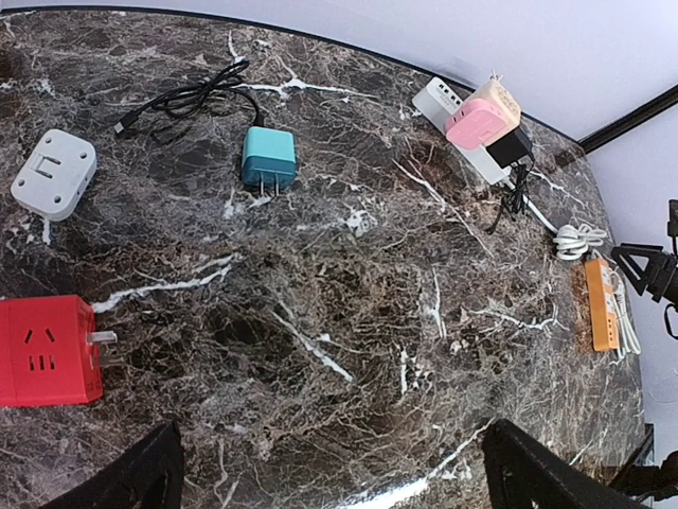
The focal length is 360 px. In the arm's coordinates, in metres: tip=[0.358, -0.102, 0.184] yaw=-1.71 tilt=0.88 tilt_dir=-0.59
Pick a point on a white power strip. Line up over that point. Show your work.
White power strip: pixel (436, 101)
Spot straight below the gripper: (226, 409)
Error right in the picture ≈ 0.216 m
Error up in the picture ≈ 0.338 m
Picture right, in the arm's axes = (cos(yaw), sin(yaw)) = (cos(-1.71), sin(-1.71)) = (-0.139, -0.990)
Picture up, in the arm's axes = (-sin(yaw), cos(yaw)) = (0.990, -0.139)
Move = error right × picture right + error up × picture up = 0.216 × (-0.139, -0.990) + 0.338 × (0.990, -0.139) = (0.305, -0.261) m
Goal = tip + move = (0.358, -0.102) + (0.305, -0.261) = (0.663, -0.363) m
Distance to move = √(0.305² + (-0.261)²) = 0.401 m
Already lined up (within 0.02 m)? 0.401 ≥ 0.02, so no
